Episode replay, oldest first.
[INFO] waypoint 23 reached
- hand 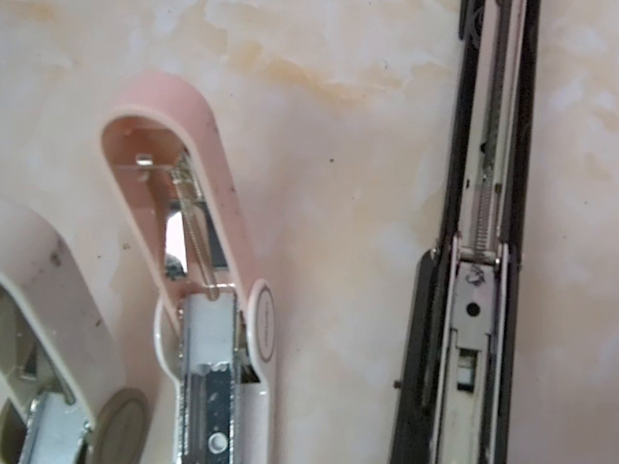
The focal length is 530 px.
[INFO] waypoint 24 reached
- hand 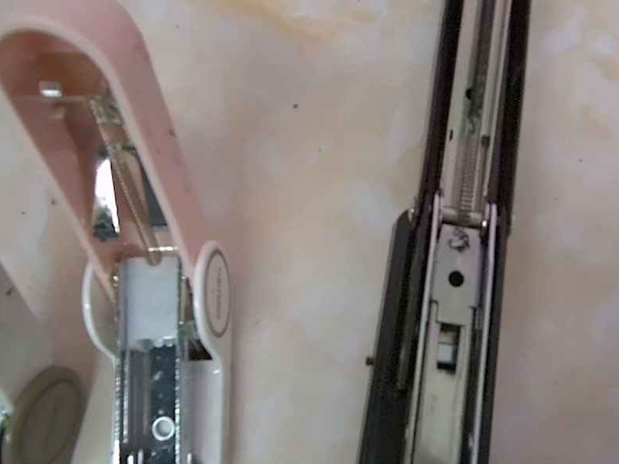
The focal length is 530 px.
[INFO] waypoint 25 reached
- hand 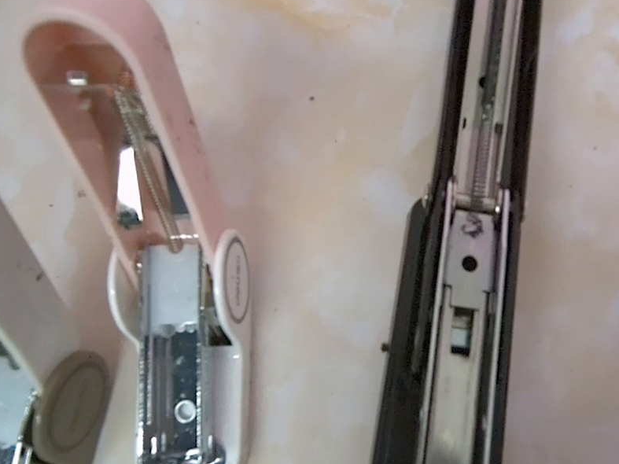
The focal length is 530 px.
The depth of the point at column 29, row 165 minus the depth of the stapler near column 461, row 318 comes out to 59 mm.
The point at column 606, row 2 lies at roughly 161 mm from the camera.
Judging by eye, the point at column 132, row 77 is 108 mm from the camera.
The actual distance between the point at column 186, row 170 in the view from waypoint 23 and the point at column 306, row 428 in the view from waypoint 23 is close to 80 mm.
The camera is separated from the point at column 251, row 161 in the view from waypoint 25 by 166 mm.
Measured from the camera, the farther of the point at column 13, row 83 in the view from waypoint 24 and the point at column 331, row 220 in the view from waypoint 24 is the point at column 331, row 220 in the view from waypoint 24.
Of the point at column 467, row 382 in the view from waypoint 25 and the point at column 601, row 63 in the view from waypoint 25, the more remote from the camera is the point at column 601, row 63 in the view from waypoint 25.
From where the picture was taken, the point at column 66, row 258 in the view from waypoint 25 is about 169 mm away.
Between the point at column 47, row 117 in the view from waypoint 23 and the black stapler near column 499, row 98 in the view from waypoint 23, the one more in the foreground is the black stapler near column 499, row 98 in the view from waypoint 23.
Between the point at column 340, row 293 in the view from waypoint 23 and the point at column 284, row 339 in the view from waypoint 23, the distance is 22 mm.
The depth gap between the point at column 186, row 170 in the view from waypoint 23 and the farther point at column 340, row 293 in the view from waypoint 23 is 43 mm.
